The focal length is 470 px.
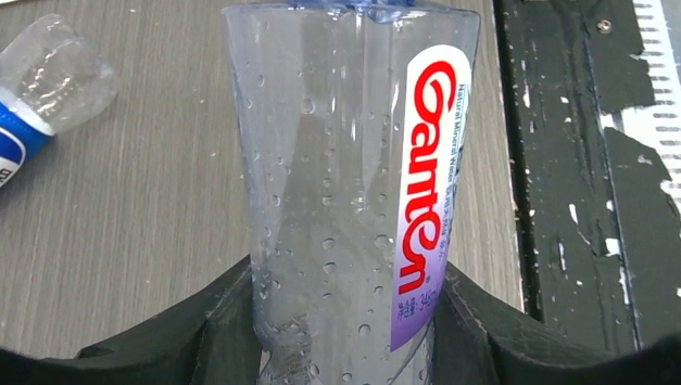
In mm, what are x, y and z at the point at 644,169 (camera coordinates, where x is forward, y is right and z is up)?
(331, 219, 16)

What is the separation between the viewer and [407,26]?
3.18 inches

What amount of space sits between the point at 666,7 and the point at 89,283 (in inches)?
19.10

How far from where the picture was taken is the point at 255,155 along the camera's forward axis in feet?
0.320

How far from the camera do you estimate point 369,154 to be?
8.8cm

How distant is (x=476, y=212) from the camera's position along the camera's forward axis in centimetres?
32.7

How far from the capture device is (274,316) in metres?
0.106

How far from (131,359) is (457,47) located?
0.073 m

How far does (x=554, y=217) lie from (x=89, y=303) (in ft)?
1.055

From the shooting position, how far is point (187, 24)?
0.379 metres

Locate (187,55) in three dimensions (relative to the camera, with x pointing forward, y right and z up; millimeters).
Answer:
(369, -119, 106)

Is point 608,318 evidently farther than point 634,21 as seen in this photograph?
No

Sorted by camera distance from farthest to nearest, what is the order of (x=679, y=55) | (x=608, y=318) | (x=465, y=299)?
(x=679, y=55), (x=608, y=318), (x=465, y=299)

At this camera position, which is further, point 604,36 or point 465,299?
point 604,36

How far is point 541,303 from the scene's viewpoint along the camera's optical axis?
1.005 feet

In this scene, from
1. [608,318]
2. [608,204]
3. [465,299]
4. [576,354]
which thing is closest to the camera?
[576,354]

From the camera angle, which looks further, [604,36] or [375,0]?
[604,36]

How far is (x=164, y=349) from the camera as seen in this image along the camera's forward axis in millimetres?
72

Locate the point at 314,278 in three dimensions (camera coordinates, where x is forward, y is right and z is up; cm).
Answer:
(9.8, -0.5, -1.8)

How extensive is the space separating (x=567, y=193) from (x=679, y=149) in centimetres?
9.3

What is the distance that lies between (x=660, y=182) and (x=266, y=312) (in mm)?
332

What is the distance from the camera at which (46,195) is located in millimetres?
336
